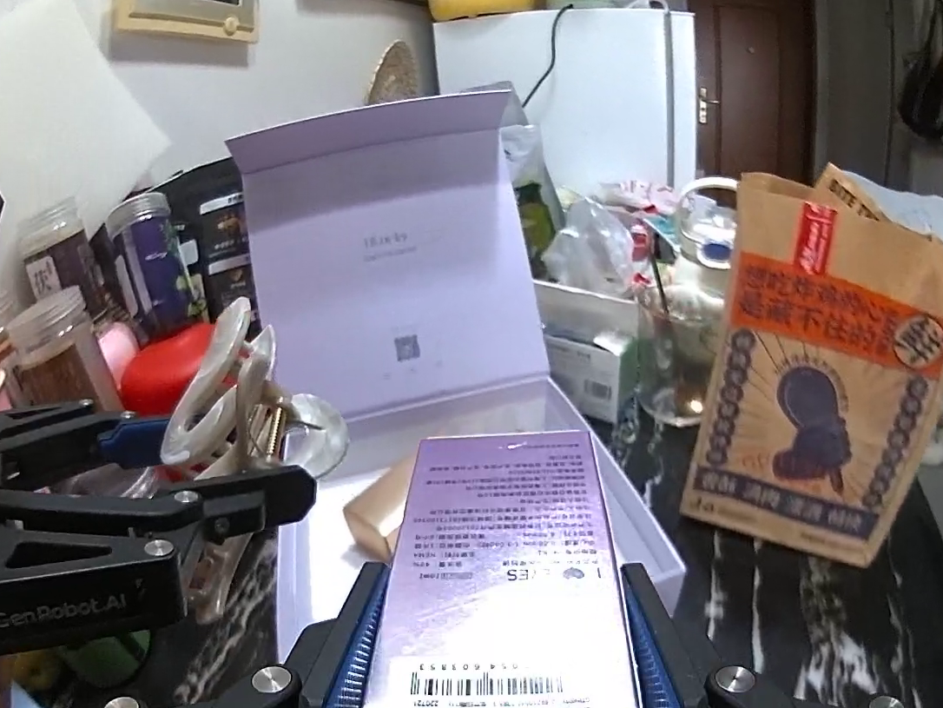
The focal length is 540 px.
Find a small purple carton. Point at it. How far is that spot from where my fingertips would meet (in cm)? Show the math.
Where the fingertips would meet: at (509, 581), depth ~ 12.9 cm
Small purple carton: at (503, 645), depth ~ 9.5 cm
Ahead = object depth - fingertip depth = 9.5 - 12.9 = -3.4 cm
Right of the fingertips ~ -0.1 cm
Down from the fingertips ~ 0.3 cm
Distance = sqrt(ahead**2 + right**2 + down**2) = sqrt((-3.4)**2 + (-0.1)**2 + 0.3**2) = 3.4 cm
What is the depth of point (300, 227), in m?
0.382
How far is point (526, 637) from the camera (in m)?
0.096
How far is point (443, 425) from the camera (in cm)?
43.3
